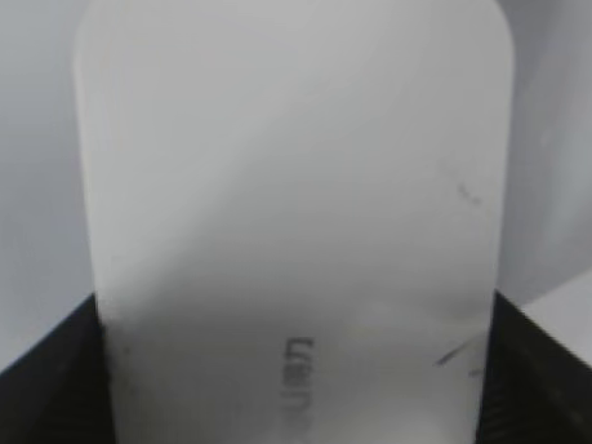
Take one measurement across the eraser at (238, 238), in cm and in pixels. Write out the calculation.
Real size ~ 6.0 cm
Edges: (90, 238), (499, 238)
Size in the image = 499 - 90 = 409 px
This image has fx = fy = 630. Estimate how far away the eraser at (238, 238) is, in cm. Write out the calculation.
Distance from the camera = focal length * real size / size in the image = 630 * 6.0 / 409 = 9.2 cm
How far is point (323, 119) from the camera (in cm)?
8.9
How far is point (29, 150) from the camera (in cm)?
12.5
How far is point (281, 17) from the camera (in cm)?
8.5
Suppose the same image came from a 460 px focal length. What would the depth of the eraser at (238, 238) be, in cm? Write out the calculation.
Distance from the camera = focal length * real size / size in the image = 460 * 6.0 / 409 = 6.7 cm
